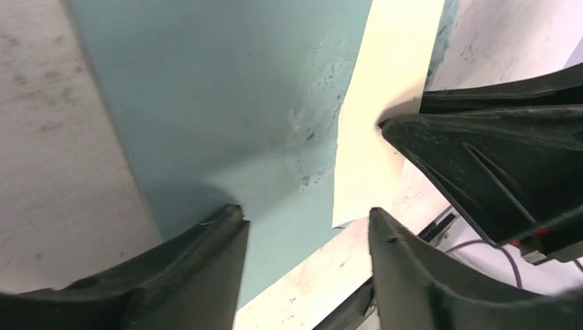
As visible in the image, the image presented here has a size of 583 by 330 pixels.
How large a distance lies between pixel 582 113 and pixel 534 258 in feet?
0.234

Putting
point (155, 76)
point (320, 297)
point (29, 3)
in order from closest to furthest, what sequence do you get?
1. point (29, 3)
2. point (155, 76)
3. point (320, 297)

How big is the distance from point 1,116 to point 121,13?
3.1cm

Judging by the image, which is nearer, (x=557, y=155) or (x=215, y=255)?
(x=215, y=255)

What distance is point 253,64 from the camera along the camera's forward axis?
114 millimetres

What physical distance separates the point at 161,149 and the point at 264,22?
0.151 feet

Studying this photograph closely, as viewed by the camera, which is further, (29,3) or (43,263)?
(43,263)

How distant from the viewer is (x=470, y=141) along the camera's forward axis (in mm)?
163

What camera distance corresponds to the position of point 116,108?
9.4 centimetres

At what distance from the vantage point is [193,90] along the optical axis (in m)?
0.105

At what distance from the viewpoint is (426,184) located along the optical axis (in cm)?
34.0

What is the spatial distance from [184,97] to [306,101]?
50mm

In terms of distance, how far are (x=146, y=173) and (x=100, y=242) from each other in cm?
2.6

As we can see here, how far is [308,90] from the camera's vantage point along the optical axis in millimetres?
139

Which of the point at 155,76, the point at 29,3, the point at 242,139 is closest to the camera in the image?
the point at 29,3

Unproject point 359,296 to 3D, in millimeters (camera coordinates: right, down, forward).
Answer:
(79, 150, 431)

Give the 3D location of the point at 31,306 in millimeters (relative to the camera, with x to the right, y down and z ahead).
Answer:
(-30, 16, 45)

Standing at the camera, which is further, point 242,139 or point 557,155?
point 557,155

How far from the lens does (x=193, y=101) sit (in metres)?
0.108

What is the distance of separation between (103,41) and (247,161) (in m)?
0.066

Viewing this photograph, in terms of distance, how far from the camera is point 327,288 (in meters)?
0.315

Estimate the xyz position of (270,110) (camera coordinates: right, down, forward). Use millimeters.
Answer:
(-7, -19, 132)

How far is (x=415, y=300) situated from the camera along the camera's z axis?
0.075m
